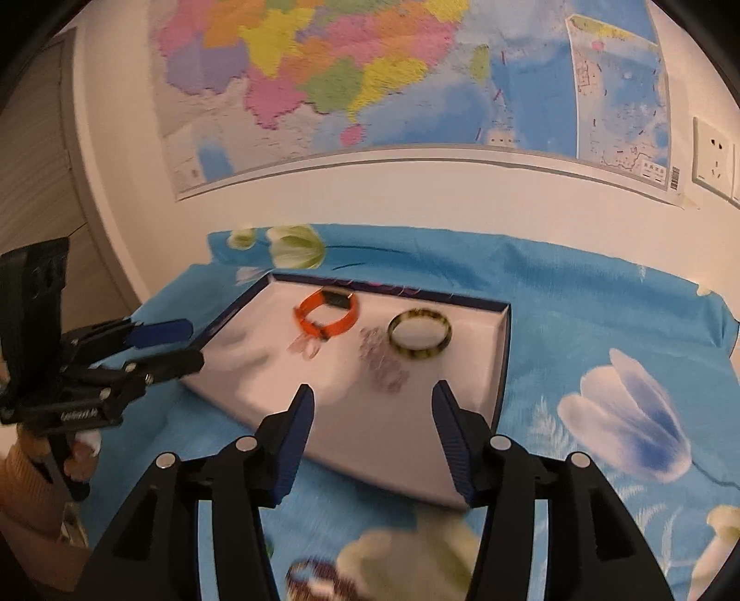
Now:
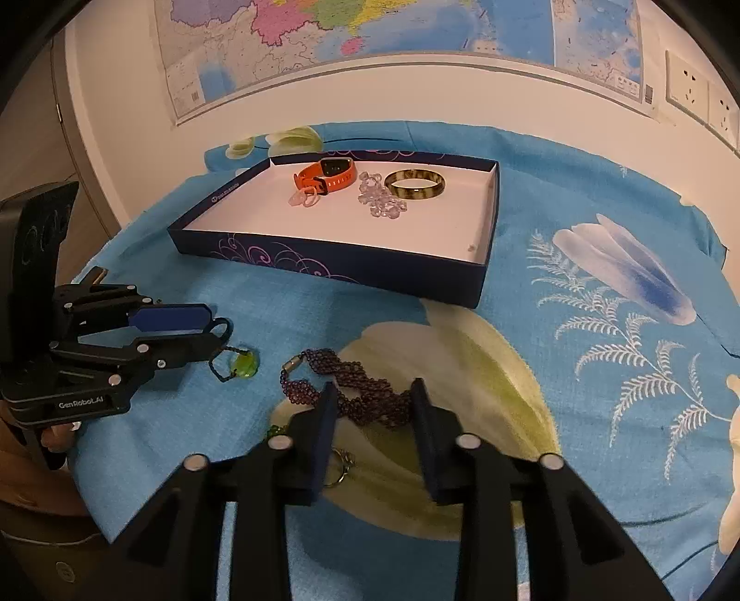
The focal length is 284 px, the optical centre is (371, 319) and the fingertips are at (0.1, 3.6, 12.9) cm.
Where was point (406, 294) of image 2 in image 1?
[401, 497]
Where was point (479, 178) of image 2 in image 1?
[489, 319]
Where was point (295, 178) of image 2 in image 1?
[295, 315]
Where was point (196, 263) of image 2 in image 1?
[200, 414]
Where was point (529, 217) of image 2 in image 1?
[537, 377]
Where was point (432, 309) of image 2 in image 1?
[423, 517]
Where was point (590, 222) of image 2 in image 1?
[601, 364]
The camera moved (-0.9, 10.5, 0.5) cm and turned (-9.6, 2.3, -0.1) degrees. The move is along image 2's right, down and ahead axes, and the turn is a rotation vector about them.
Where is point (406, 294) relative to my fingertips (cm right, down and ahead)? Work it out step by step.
In image 1: (401, 497)
Lens distortion: too large to triangulate
Depth ≈ 16.8 cm
Right of the camera = (x - centre x) · depth / focal length = (406 - 371) · 16.8 / 284 = 2.1 cm
Down from the camera = (y - centre y) · depth / focal length = (294 - 319) · 16.8 / 284 = -1.5 cm
Offset = (right, down, depth) - fingertips = (2.1, -1.5, 16.8) - (0.1, 3.6, 12.9) = (2.0, -5.1, 3.9) cm
Between the fingers? no
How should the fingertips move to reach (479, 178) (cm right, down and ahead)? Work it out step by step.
In image 1: (489, 319)
Lens distortion: too large to triangulate
Depth ≈ 25.3 cm
Right of the camera ≈ 11.3 cm
Down from the camera ≈ -14.7 cm
Offset = (right, down, depth) - fingertips = (11.3, -14.7, 25.3) - (0.1, 3.6, 12.9) = (11.2, -18.3, 12.4) cm
Between the fingers? no
